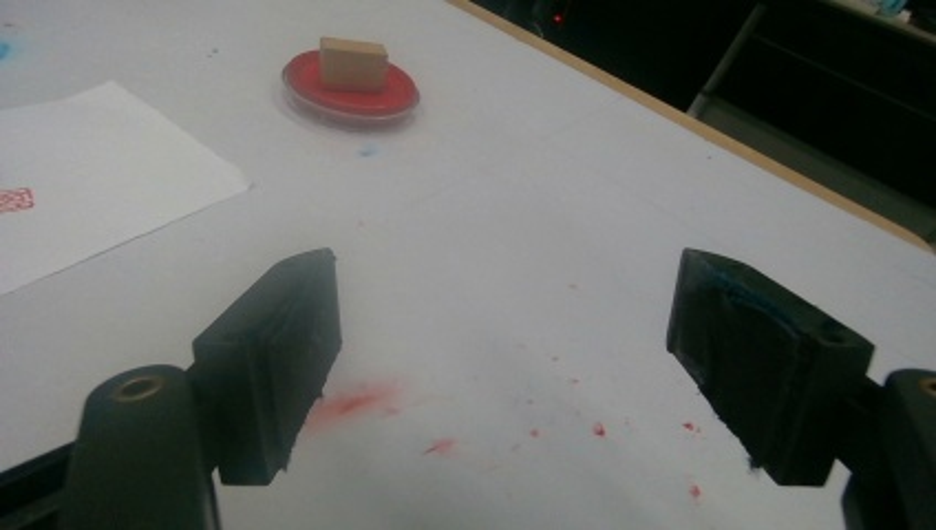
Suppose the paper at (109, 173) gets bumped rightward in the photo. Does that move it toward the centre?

Yes.

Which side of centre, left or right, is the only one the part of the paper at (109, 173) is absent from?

Right.

